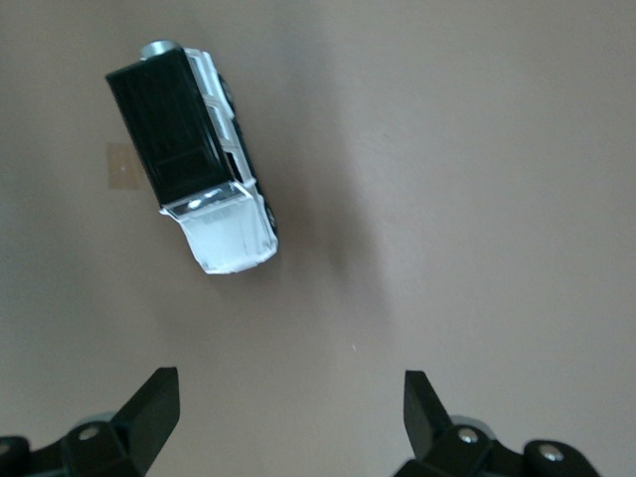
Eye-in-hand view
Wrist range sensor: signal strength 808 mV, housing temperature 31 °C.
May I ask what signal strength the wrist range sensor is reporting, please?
808 mV
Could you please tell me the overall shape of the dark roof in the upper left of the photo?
It is roughly rectangular.
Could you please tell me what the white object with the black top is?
It is a toy jeep-style vehicle.
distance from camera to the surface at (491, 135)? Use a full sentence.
From the look of it, the surface at (491, 135) is 24.2 cm from the camera.
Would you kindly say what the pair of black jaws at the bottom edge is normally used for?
Gripping and picking up objects.
